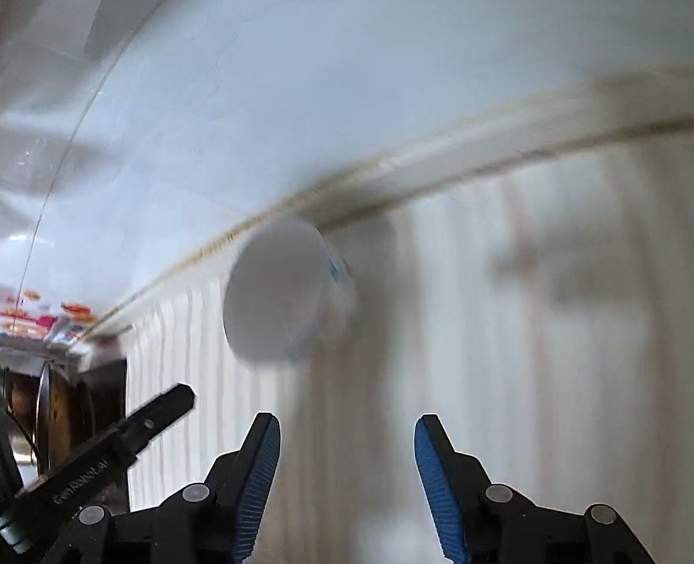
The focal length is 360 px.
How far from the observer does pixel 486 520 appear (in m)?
0.061

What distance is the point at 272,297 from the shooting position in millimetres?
250

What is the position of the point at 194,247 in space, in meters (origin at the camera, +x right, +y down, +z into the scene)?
(-0.151, -0.037, 0.343)

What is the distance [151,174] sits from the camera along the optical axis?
0.225m

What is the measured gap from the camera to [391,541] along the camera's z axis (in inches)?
8.13

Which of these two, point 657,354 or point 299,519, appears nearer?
point 657,354

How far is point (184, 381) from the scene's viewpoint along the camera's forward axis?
41.2 centimetres

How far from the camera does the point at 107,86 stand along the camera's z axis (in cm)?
14.2

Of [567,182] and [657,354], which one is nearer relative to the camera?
[657,354]

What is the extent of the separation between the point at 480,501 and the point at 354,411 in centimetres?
19.7

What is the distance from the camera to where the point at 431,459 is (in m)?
0.088

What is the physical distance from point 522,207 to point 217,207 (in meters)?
0.227

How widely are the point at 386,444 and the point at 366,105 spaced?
0.214 m

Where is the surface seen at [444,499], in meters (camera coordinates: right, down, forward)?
(0.023, 0.050, 0.073)

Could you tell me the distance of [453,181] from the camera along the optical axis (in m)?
0.245

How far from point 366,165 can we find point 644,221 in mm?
184

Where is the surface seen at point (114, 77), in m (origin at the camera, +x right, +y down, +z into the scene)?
(-0.117, -0.110, 0.138)

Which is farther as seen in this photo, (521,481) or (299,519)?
(299,519)

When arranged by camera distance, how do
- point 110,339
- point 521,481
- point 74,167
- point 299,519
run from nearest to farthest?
point 521,481 → point 74,167 → point 299,519 → point 110,339

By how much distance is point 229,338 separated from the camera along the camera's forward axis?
270 mm

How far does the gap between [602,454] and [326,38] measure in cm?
25.3

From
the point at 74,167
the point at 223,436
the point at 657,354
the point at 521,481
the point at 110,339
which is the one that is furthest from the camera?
the point at 110,339

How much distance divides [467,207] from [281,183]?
5.18 inches
